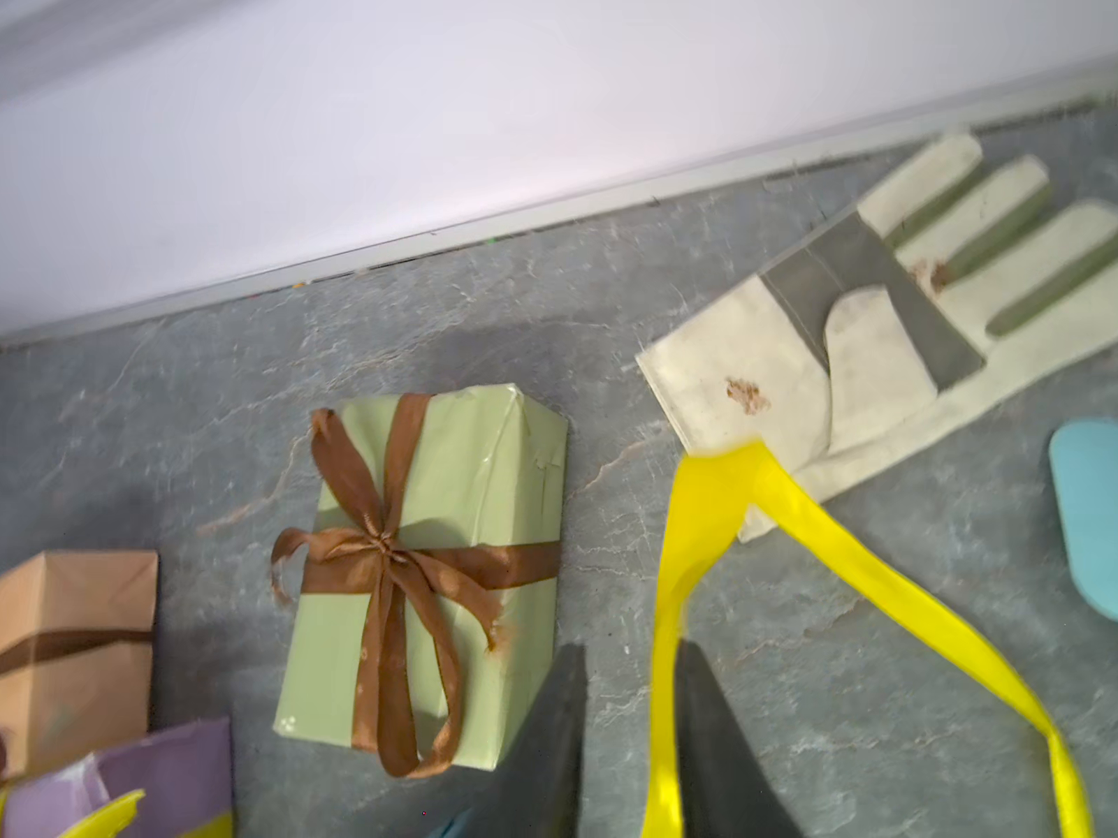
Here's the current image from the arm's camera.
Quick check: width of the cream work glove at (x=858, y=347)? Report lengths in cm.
I'd put it at 13.9 cm.
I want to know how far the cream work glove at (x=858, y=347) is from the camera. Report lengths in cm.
27.3 cm from the camera.
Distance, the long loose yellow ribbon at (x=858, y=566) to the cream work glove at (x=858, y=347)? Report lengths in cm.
Around 11.4 cm.
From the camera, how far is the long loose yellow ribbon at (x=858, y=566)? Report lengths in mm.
The camera is 251 mm from the long loose yellow ribbon at (x=858, y=566).
